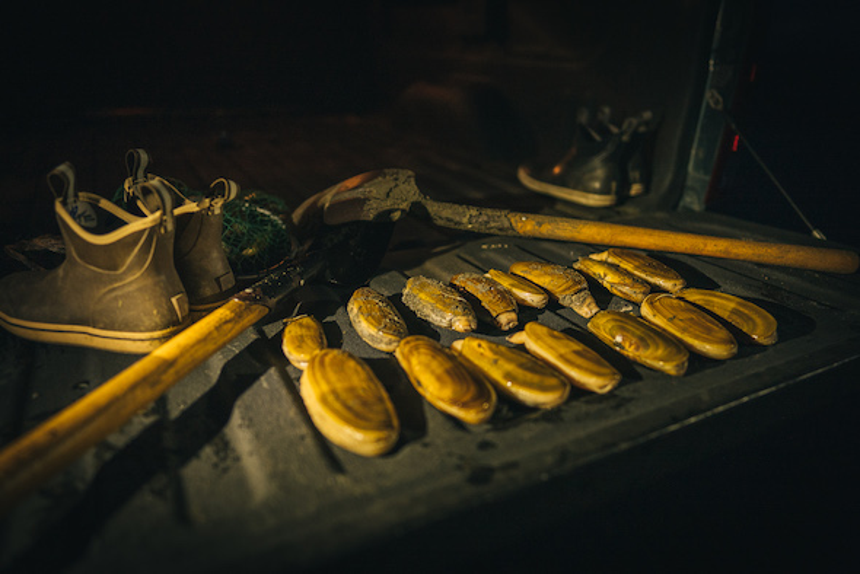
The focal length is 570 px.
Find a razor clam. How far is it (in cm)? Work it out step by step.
Location: (513, 372)
Edges: (454, 343), (566, 398)
Apparent size = sqrt((566 - 454)**2 + (398 - 343)**2) = 125 px
Physical size ~ 12.1 cm
Depth = focal length * physical size / apparent size = 570 * 12.1 / 125 = 55.2 cm
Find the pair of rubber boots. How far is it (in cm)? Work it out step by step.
Location: (595, 162)
Edges: (532, 190), (652, 127)
Apparent size = sqrt((652 - 532)**2 + (190 - 127)**2) = 136 px
Physical size ~ 29.4 cm
Depth = focal length * physical size / apparent size = 570 * 29.4 / 136 = 123.2 cm
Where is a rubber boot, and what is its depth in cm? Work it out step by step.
Location: (191, 233)
Edges: (142, 149), (225, 300)
Apparent size = sqrt((225 - 142)**2 + (300 - 149)**2) = 172 px
Physical size ~ 19.8 cm
Depth = focal length * physical size / apparent size = 570 * 19.8 / 172 = 65.6 cm
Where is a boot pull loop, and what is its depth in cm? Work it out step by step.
Location: (70, 195)
Edges: (54, 168), (91, 227)
Apparent size = sqrt((91 - 54)**2 + (227 - 168)**2) = 70 px
Physical size ~ 6.9 cm
Depth = focal length * physical size / apparent size = 570 * 6.9 / 70 = 56.2 cm
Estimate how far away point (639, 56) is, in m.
1.30
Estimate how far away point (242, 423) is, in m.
0.53
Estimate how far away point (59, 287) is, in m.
0.60
